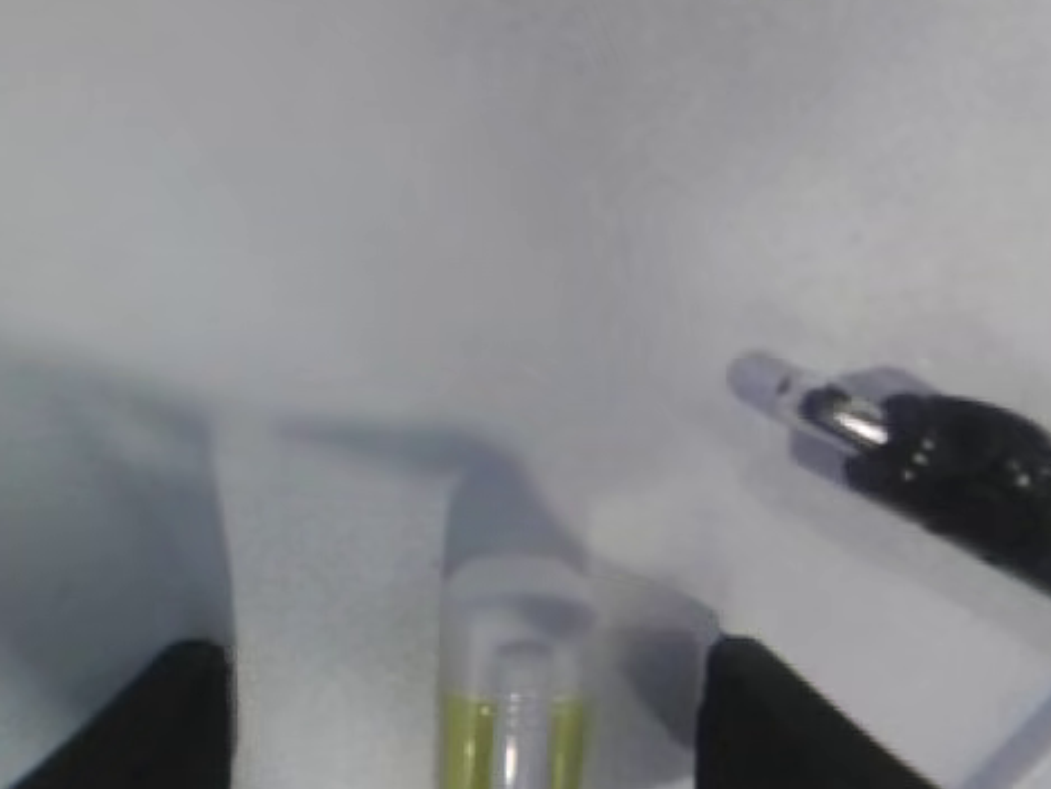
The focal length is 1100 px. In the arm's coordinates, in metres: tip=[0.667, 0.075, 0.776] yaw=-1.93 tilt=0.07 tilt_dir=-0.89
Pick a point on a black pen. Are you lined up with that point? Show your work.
Black pen: pixel (969, 467)
Where the gripper would land: (461, 720)
Gap right in the picture ≈ 0.049 m
Gap up in the picture ≈ 0.031 m
Picture right, in the arm's axes = (cos(yaw), sin(yaw)) = (cos(-1.93), sin(-1.93)) = (-0.352, -0.936)
Picture up, in the arm's axes = (-sin(yaw), cos(yaw)) = (0.936, -0.352)
Move = gap right * picture right + gap up * picture up = 0.049 * (-0.352, -0.936) + 0.031 * (0.936, -0.352) = (0.012, -0.057) m
New position = tip + move = (0.667, 0.075) + (0.012, -0.057) = (0.679, 0.018) m
Distance to move = sqrt(0.012^2 + (-0.057)^2) = 0.058 m
Lined up (within 0.02 m)? 0.058 >= 0.02, so no
